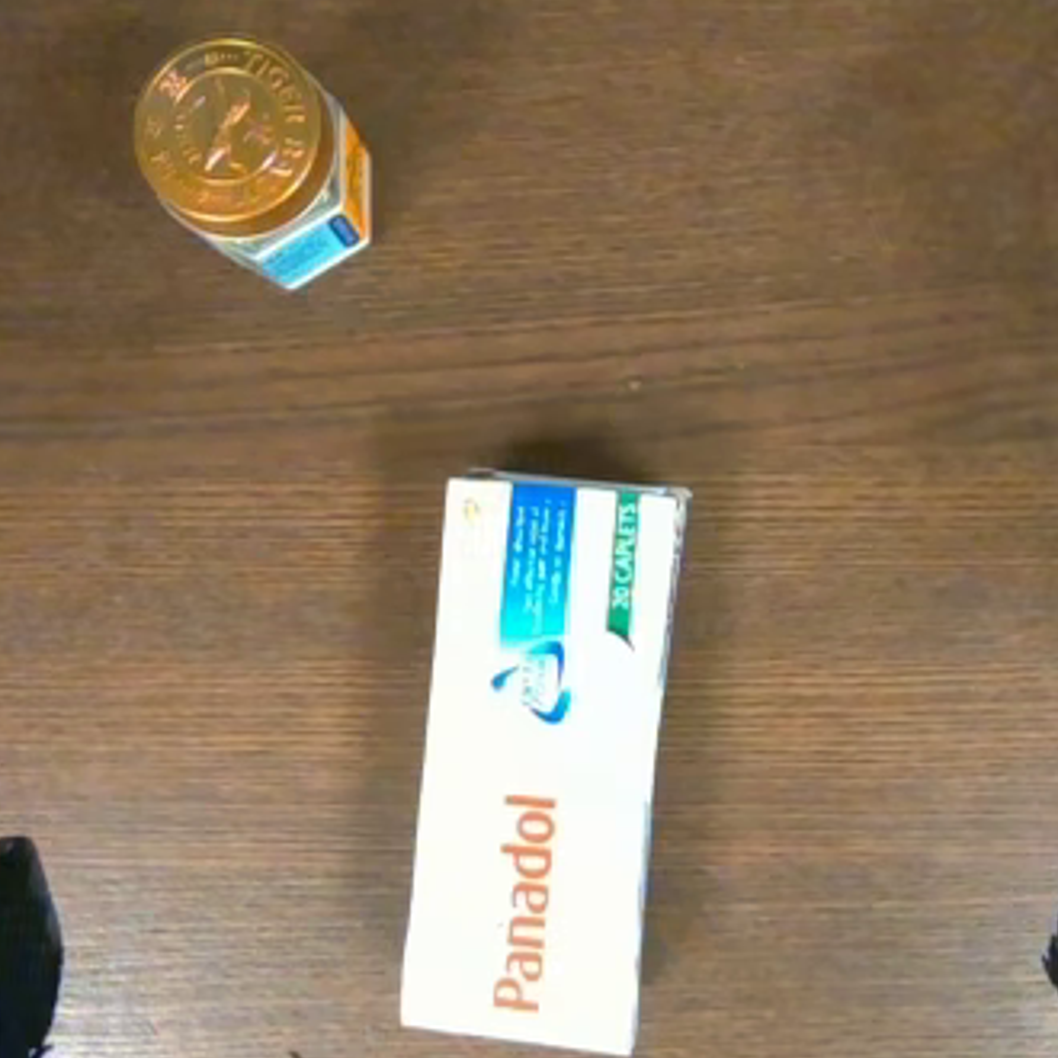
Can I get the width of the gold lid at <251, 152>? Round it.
4 cm
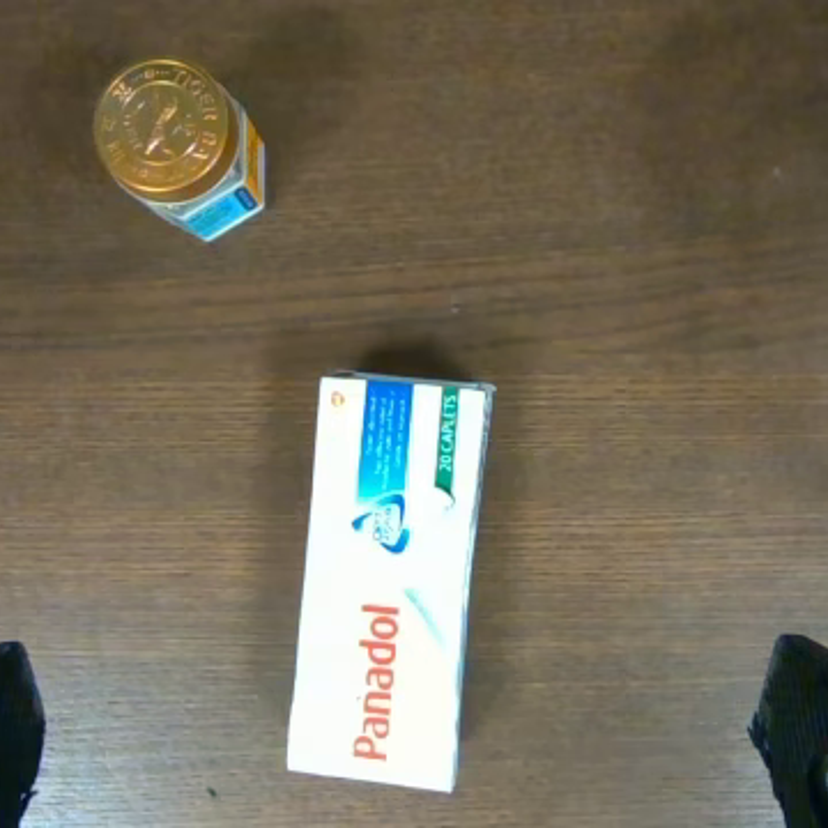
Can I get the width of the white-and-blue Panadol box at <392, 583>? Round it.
5 cm
